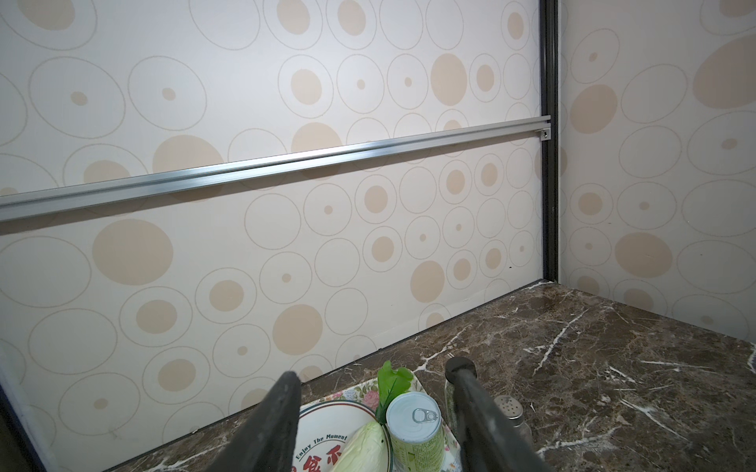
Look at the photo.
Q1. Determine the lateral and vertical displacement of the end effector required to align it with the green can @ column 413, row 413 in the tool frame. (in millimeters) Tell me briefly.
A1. Roughly 57 millimeters right and 281 millimeters down.

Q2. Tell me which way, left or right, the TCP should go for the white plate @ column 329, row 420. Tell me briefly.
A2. Easy: left.

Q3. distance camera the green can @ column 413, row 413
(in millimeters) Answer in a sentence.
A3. That's 365 millimeters.

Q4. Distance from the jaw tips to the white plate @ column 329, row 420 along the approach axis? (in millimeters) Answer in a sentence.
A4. It's 200 millimeters.

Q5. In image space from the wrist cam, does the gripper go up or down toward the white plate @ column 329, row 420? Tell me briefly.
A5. Down, toward the white plate @ column 329, row 420.

